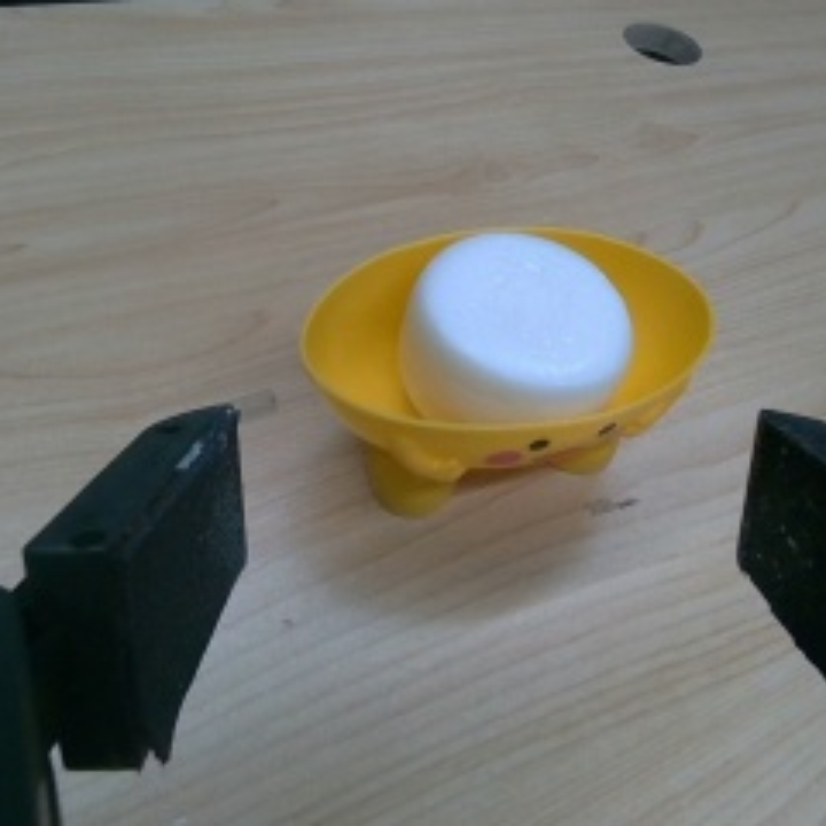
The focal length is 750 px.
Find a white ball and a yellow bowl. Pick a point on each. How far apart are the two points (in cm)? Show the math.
White ball: pixel (517, 325), depth ≈ 20.2 cm
Yellow bowl: pixel (421, 452), depth ≈ 19.8 cm
Offset across the image ≈ 4.3 cm
Depth offset = 20.2 - 19.8 = 0.4 cm
Straight-line distance = √(offset across the image² + depth offset²) = √(4.3² + 0.4²) = 4.3 cm
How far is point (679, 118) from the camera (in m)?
0.409
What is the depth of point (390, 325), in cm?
22.9
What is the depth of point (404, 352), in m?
0.212
